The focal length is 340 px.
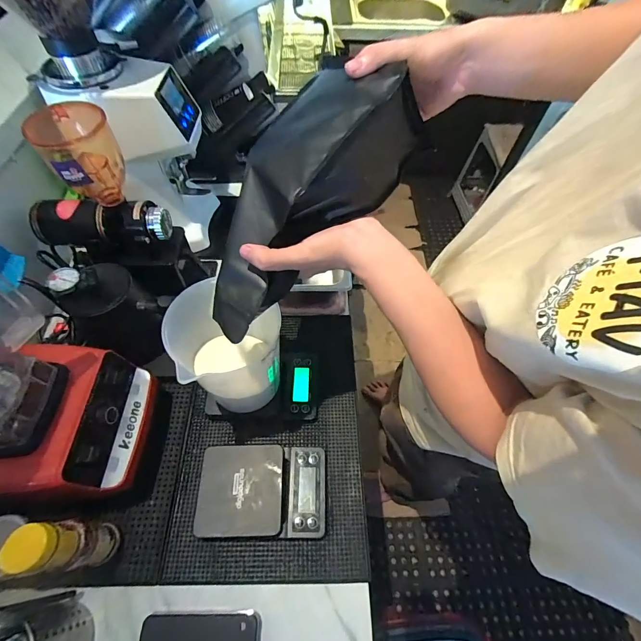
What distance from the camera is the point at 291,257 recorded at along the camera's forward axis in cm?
34.6

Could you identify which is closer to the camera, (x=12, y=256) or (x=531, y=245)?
(x=531, y=245)

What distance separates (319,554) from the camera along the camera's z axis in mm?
513

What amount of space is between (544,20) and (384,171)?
20.4 centimetres

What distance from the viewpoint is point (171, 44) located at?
691 millimetres

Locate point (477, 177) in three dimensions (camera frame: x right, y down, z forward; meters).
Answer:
(0.905, -0.825, 1.986)

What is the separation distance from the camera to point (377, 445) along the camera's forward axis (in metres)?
1.33

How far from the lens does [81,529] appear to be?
42.0cm

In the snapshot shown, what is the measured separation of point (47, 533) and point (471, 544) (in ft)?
4.11

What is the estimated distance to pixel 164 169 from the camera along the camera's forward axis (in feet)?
2.29

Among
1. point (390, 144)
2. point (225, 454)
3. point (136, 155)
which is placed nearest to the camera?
point (390, 144)

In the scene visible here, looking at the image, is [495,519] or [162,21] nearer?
[162,21]

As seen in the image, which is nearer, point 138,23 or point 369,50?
point 369,50

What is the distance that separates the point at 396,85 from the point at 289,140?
10.9cm

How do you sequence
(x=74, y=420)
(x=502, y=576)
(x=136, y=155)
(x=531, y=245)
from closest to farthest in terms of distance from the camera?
(x=531, y=245), (x=74, y=420), (x=136, y=155), (x=502, y=576)

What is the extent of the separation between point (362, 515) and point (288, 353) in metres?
0.30

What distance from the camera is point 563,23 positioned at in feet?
1.08

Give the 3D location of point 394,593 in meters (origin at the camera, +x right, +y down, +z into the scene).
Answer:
(0.233, 0.861, 1.089)

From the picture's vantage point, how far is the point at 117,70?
22.31 inches

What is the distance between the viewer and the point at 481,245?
0.37 m

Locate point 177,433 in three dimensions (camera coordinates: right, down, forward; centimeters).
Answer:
(-24.5, 19.4, 59.1)

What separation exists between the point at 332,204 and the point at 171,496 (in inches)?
19.87

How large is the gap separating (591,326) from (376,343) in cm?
138.0
